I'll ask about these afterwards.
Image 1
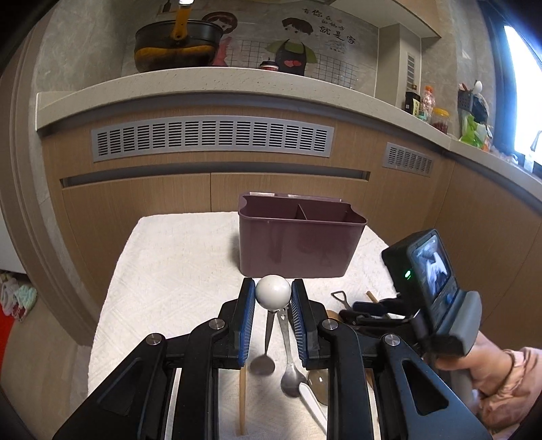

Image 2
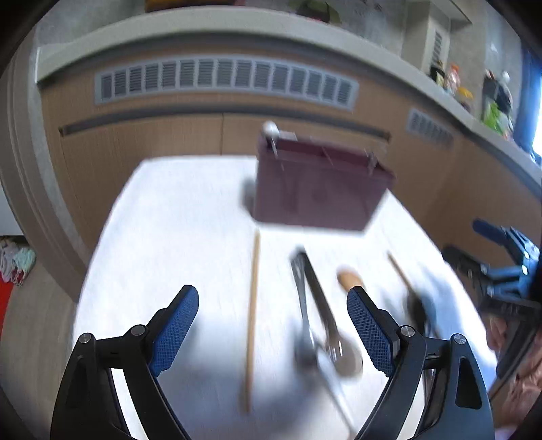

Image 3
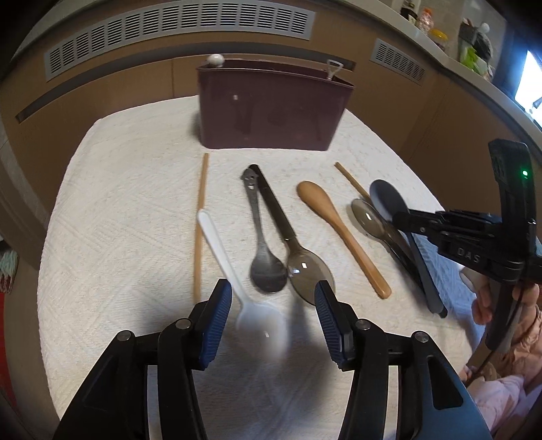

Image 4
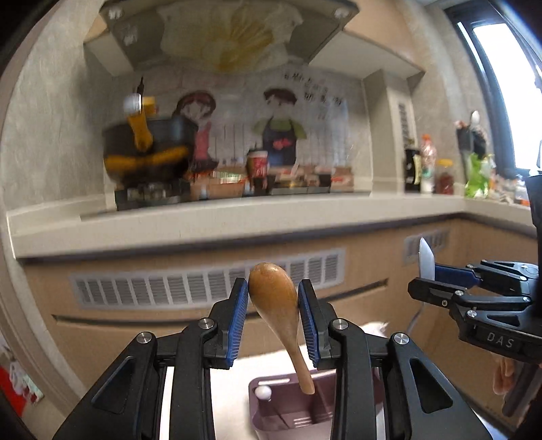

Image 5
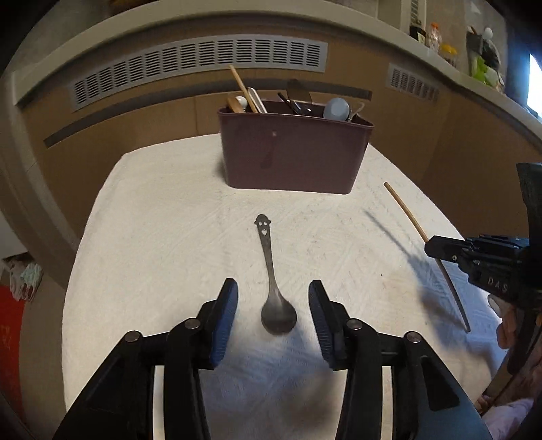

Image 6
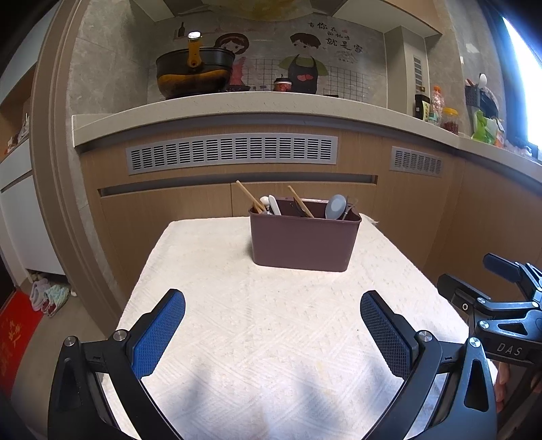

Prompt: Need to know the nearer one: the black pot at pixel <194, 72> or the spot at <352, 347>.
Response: The spot at <352, 347>.

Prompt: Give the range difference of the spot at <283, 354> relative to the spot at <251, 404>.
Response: Around 6.0cm.

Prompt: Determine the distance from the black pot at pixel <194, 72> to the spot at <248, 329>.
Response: Around 72.4cm.

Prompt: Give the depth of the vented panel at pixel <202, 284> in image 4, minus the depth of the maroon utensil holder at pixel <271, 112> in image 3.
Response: 13.3cm.

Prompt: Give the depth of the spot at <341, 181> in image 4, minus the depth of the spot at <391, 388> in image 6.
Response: 84.3cm.

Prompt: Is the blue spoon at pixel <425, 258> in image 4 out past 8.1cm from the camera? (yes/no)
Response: Yes.

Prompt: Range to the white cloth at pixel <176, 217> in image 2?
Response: Around 26.5cm.

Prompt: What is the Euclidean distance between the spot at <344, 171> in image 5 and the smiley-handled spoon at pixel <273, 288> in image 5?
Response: Around 17.7cm.

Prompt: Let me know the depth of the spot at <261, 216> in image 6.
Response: Around 33.0cm.

